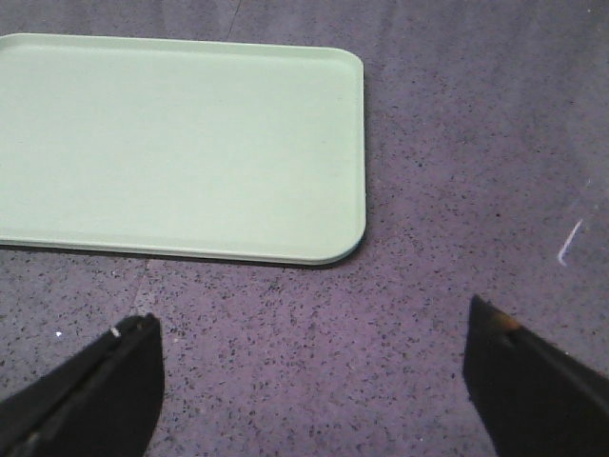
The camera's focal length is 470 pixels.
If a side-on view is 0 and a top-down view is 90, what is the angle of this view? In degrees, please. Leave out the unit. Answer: 49
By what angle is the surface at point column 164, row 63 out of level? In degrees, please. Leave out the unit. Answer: 0
